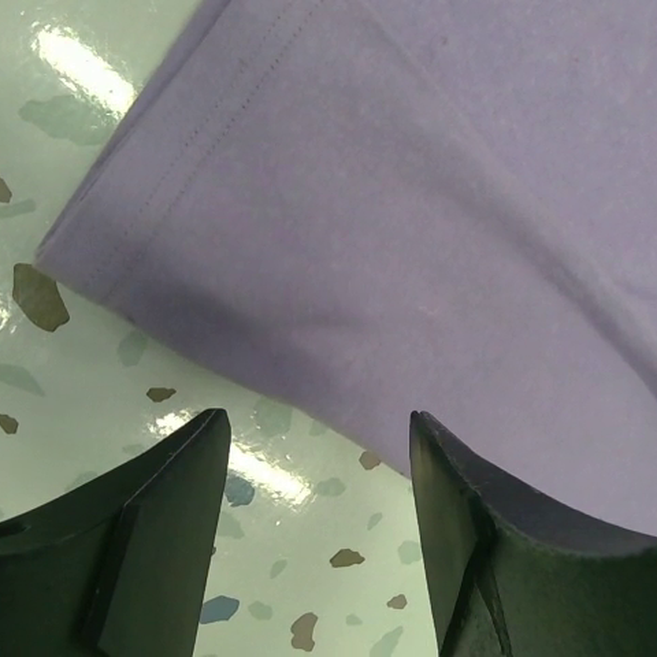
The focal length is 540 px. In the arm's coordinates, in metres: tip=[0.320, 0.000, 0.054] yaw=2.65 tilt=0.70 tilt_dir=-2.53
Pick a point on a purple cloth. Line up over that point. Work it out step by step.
Purple cloth: pixel (445, 208)
Where the gripper would land: (277, 374)
Gap right in the picture: about 0.065 m
Gap up in the picture: about 0.059 m
Picture right, in the arm's axes = (cos(yaw), sin(yaw)) = (cos(2.65), sin(2.65)) = (-0.882, 0.472)
Picture up, in the arm's axes = (-sin(yaw), cos(yaw)) = (-0.472, -0.882)
Move = gap right * picture right + gap up * picture up = 0.065 * (-0.882, 0.472) + 0.059 * (-0.472, -0.882) = (-0.085, -0.021) m
New position = tip + move = (0.320, 0.000) + (-0.085, -0.021) = (0.235, -0.021) m
Distance to move = sqrt((-0.085)^2 + (-0.021)^2) = 0.088 m
Lined up before the move (within 0.02 m)? 0.088 >= 0.02, so no
